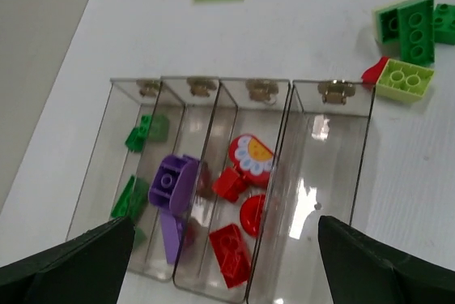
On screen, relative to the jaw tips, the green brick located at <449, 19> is higher.
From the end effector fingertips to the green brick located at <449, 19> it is 347 millimeters.
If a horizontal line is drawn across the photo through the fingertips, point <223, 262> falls below it.
